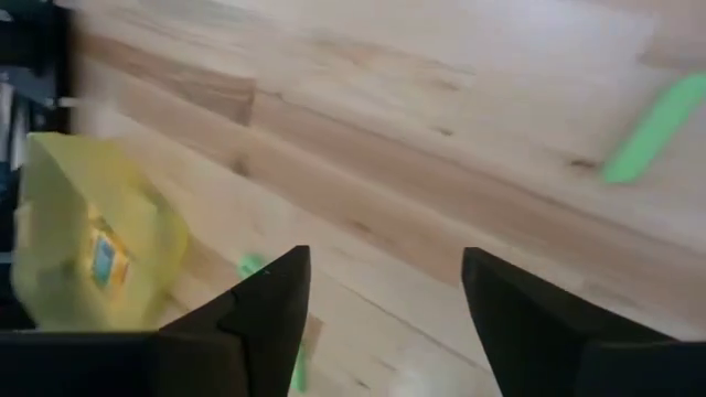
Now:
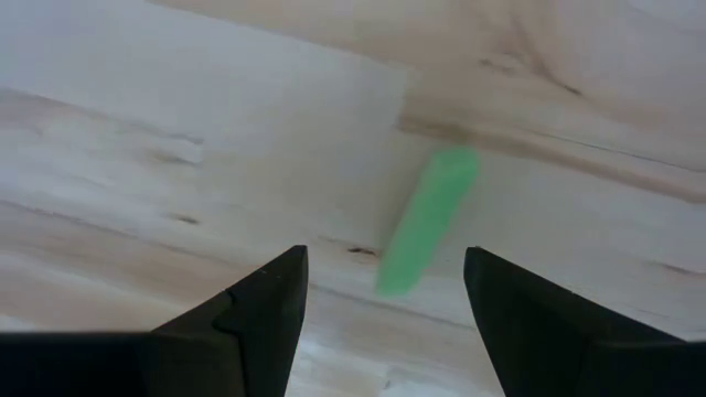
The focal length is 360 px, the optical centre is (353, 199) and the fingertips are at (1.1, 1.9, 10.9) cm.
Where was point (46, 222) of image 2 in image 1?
[342, 129]
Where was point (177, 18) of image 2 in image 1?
out of view
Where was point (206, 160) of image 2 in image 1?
[474, 87]
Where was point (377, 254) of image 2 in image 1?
[598, 166]
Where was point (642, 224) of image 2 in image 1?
out of view
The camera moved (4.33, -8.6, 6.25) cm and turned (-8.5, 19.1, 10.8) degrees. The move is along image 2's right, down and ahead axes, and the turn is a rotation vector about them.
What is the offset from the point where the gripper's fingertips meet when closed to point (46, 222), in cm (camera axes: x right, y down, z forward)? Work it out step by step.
Same point in image 1: (342, 129)
Lens distortion: small
Corrected for the turn = (342, 129) rotated by (8.5, -19.1, -10.8) degrees = (193, 79)
Shift in x = 193 - 46 = 147 px
Pixels from centre = 193 - 353 = -160 px
Depth = (focal length · move right - pixels from centre · move ahead) / shift = (360 · 4.33 - (-160) · 6.25) / 147 = (1558.8 - (-1000)) / 147 = 2558.8 / 147 = 17.4 cm
Right of the camera ≈ -15.0 cm
Down from the camera ≈ 1.1 cm
Offset = (right, down, depth) - fingertips = (-15.0, 1.1, 17.4) - (1.1, 1.9, 10.9) = (-16.1, -0.8, 6.5) cm
Would the fingertips close on that exact spot? no
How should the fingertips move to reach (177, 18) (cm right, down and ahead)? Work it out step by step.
Same point in image 1: out of view, so can't triangulate
Estimated depth ≈ 12.1 cm
Right of the camera = (x - centre x) · depth / focal length = (177 - 353) · 12.1 / 360 = -5.9 cm
Down from the camera = (y - centre y) · depth / focal length = (18 - 199) · 12.1 / 360 = -6.1 cm
Offset = (right, down, depth) - fingertips = (-5.9, -6.1, 12.1) - (1.1, 1.9, 10.9) = (-7.0, -8.0, 1.2) cm
Would the fingertips close on that exact spot? no
